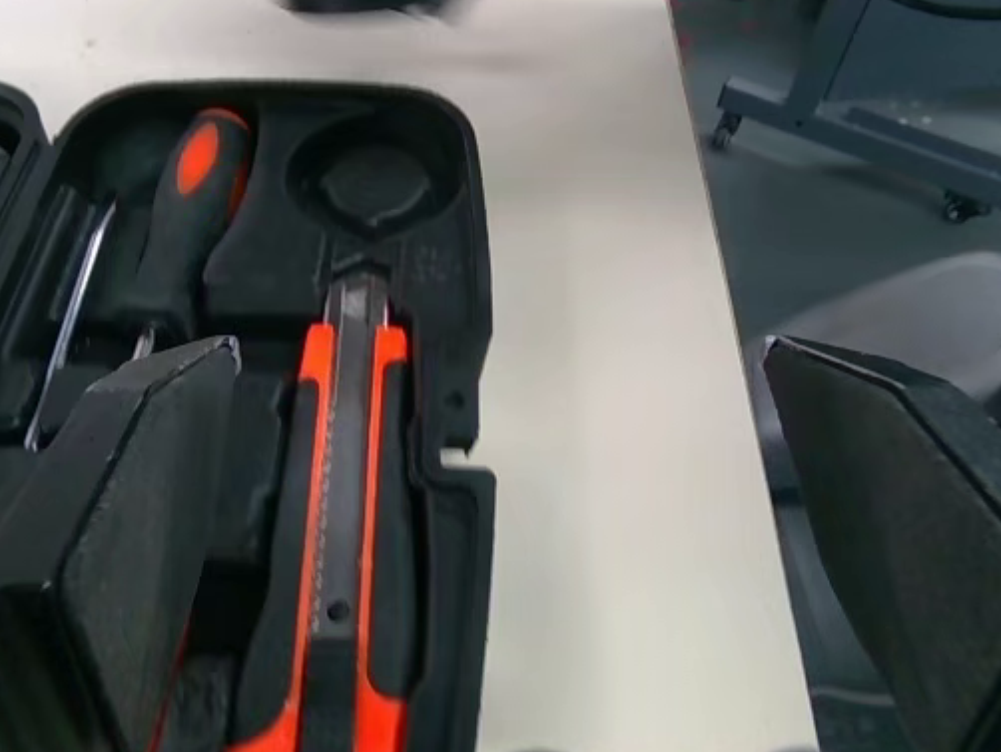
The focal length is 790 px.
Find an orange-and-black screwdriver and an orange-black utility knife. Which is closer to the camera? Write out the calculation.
Orange-and-black screwdriver: at (190, 210), depth ≈ 24.3 cm
Orange-black utility knife: at (343, 503), depth ≈ 19.3 cm
Comparison: 19.3 < 24.3
Closer: orange-black utility knife
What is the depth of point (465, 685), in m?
0.168
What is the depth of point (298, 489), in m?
0.197
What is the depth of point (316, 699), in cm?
17.1
